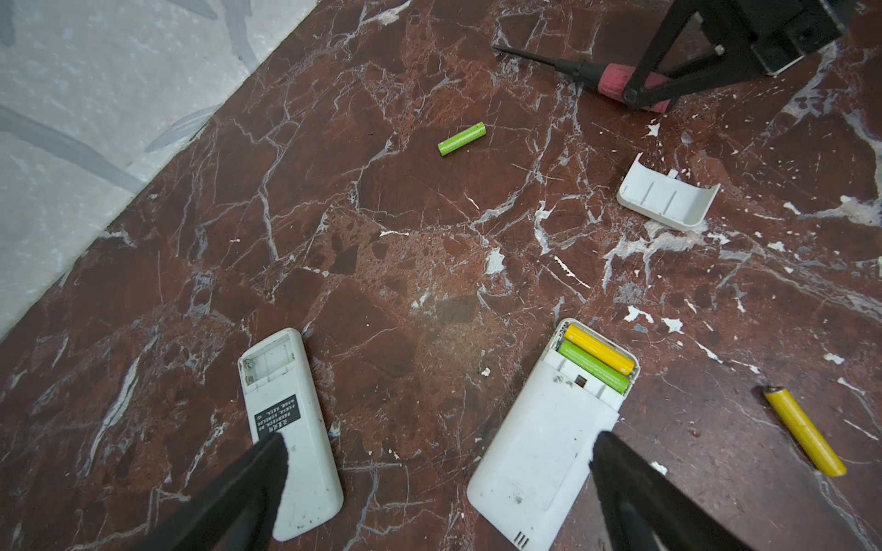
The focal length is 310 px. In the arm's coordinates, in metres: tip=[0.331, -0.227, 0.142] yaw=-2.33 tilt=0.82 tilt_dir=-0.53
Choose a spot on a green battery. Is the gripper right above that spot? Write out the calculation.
Green battery: at (466, 136)
Where the gripper would land: (481, 416)
Offset right in the image ≈ -0.001 m
Offset up in the image ≈ 0.210 m
Image right, in the arm's axes = (cos(yaw), sin(yaw)) = (cos(-2.33), sin(-2.33)) = (-0.688, -0.725)
Image up, in the arm's axes = (-sin(yaw), cos(yaw)) = (0.725, -0.688)
Move = offset right × image right + offset up × image up = -0.001 × (-0.688, -0.725) + 0.210 × (0.725, -0.688) = (0.153, -0.144) m
Goal = tip + move = (0.331, -0.227) + (0.153, -0.144) = (0.484, -0.371) m
Distance to move = √(0.153² + (-0.144)²) = 0.210 m
Lined up (within 0.02 m)? 0.210 ≥ 0.02, so no
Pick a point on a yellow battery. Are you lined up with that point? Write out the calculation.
Yellow battery: at (617, 360)
Where the gripper would land: (481, 416)
Offset right in the image ≈ 0.088 m
Offset up in the image ≈ 0.032 m
Image right, in the arm's axes = (cos(yaw), sin(yaw)) = (cos(-2.33), sin(-2.33)) = (-0.688, -0.725)
Image up, in the arm's axes = (-sin(yaw), cos(yaw)) = (0.725, -0.688)
Move = offset right × image right + offset up × image up = 0.088 × (-0.688, -0.725) + 0.032 × (0.725, -0.688) = (-0.037, -0.086) m
Goal = tip + move = (0.331, -0.227) + (-0.037, -0.086) = (0.294, -0.313) m
Distance to move = √((-0.037)² + (-0.086)²) = 0.094 m
Lined up (within 0.02 m)? 0.094 ≥ 0.02, so no
